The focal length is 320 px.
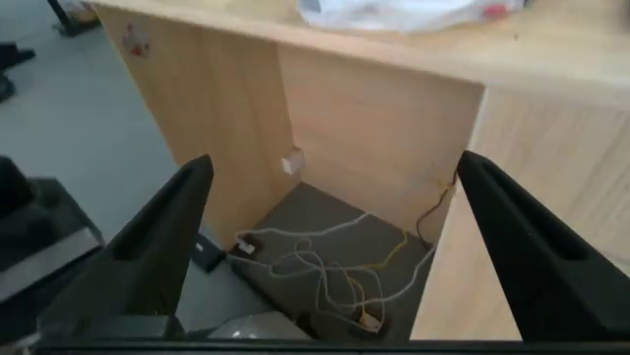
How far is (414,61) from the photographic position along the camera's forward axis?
25.9 centimetres

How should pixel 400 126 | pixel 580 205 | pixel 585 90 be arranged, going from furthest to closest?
pixel 400 126 → pixel 580 205 → pixel 585 90

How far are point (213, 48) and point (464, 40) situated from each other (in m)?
0.78

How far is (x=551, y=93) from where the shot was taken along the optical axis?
0.22m

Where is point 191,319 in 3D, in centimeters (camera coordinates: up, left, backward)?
(-49.7, 43.4, -113.8)

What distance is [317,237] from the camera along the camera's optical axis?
1255 millimetres

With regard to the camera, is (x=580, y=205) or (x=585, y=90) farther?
(x=580, y=205)

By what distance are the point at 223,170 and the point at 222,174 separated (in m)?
0.01

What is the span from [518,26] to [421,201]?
33.39 inches

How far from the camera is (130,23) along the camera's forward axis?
0.71 meters

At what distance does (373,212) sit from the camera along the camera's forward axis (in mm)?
1266

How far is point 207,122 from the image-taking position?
0.95m

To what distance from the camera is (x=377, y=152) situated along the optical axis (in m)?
1.05

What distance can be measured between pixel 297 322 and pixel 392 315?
12.11 inches

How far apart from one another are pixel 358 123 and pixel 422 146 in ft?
0.70

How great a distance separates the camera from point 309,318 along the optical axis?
1.06 metres

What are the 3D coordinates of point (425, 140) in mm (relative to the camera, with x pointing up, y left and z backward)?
(105, -310, -896)

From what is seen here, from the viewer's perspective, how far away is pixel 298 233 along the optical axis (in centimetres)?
128.3

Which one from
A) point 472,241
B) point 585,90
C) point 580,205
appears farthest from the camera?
point 472,241

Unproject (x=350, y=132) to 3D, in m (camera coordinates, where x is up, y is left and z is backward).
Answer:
(0.151, -0.121, -1.066)

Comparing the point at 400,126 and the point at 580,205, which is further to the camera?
the point at 400,126

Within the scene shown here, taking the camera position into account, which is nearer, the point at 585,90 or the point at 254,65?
the point at 585,90
